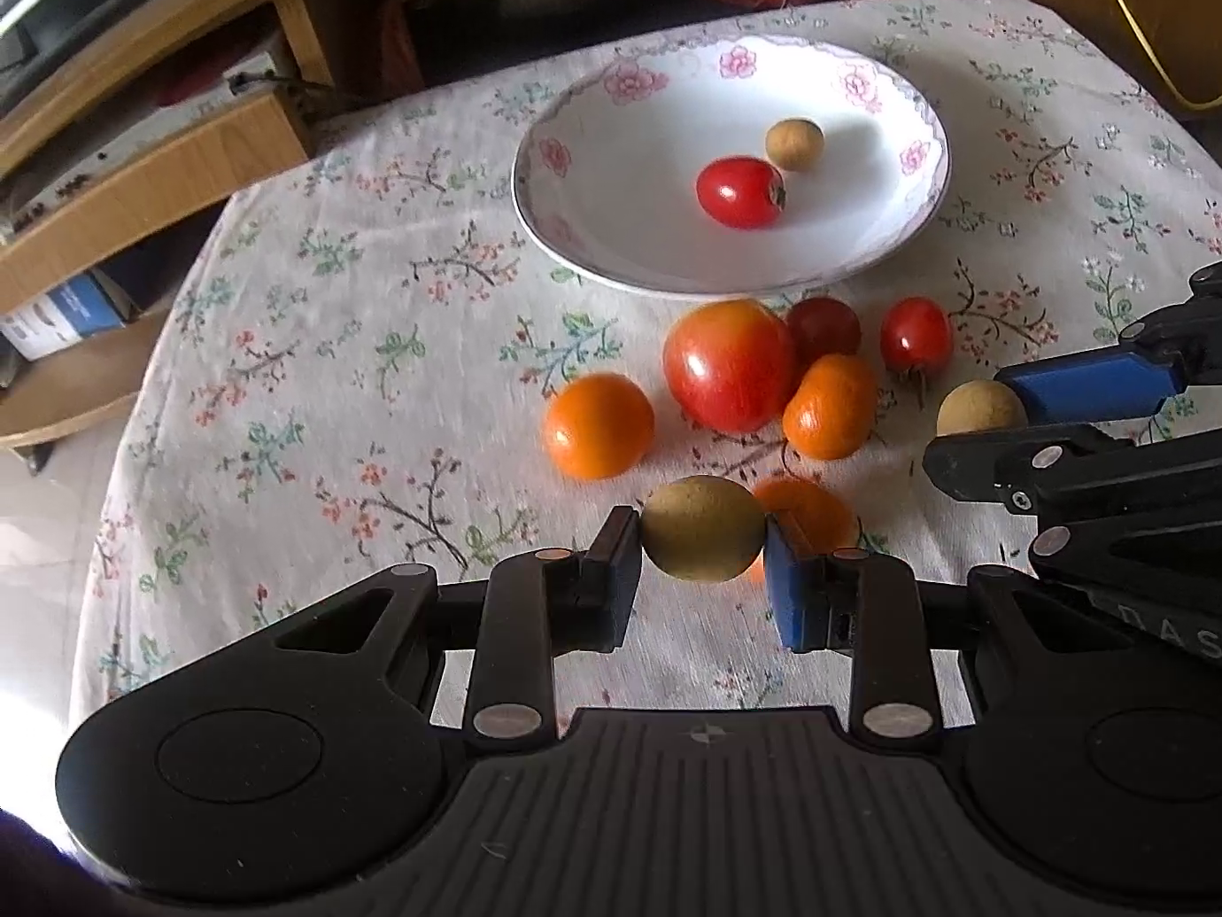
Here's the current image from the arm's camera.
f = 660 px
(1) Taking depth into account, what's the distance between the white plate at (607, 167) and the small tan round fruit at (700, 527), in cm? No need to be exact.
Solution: Straight line: 20 centimetres.
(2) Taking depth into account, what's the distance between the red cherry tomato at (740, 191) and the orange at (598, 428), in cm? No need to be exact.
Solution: Straight line: 11 centimetres.
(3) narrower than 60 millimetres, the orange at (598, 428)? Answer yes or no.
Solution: Yes.
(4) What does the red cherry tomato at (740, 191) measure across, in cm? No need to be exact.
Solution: It's about 3 centimetres across.
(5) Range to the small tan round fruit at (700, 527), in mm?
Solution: The depth is 144 millimetres.
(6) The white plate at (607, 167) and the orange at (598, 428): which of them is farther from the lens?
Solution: I'd go with the white plate.
